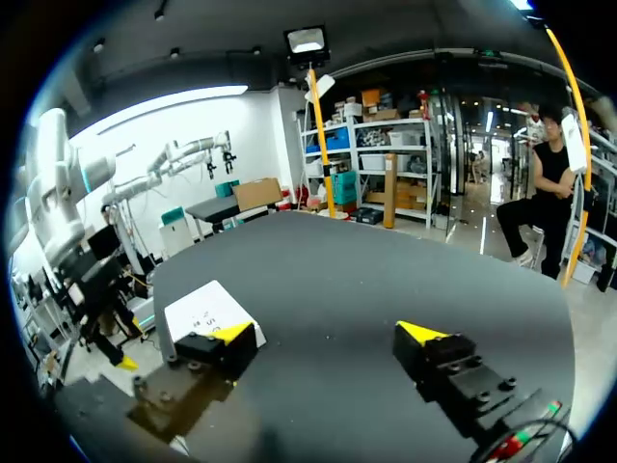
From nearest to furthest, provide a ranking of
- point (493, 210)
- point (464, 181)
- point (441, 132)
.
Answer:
point (441, 132) → point (493, 210) → point (464, 181)

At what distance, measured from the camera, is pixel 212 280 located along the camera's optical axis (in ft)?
1.61

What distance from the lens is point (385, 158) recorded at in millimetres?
2471

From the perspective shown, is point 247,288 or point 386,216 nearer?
point 247,288

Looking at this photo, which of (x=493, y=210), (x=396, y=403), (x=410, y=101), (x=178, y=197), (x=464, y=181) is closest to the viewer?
(x=396, y=403)

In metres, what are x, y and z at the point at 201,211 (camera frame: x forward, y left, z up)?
(1.509, 1.054, 0.307)

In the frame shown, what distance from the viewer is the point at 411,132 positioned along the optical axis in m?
2.25

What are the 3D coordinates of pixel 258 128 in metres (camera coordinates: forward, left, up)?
(3.128, 1.170, 2.177)

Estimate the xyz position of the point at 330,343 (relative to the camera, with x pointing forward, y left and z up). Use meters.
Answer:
(0.284, -0.012, -0.148)

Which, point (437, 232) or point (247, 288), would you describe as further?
point (437, 232)

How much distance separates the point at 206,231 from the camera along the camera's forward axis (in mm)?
2799

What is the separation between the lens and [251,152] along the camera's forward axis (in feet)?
10.38

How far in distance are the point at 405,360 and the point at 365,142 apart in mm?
2997

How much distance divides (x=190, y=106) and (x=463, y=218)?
4.69 metres

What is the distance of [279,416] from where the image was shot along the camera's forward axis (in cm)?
18.0

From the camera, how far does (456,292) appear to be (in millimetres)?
332

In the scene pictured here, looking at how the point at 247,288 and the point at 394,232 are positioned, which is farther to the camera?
the point at 394,232

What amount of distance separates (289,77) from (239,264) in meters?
3.95

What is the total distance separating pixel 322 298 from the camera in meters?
0.39

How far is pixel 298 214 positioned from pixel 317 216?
122 millimetres

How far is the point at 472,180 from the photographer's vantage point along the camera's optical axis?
4.31 meters

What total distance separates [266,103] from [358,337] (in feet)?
13.61

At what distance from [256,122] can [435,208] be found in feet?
10.85
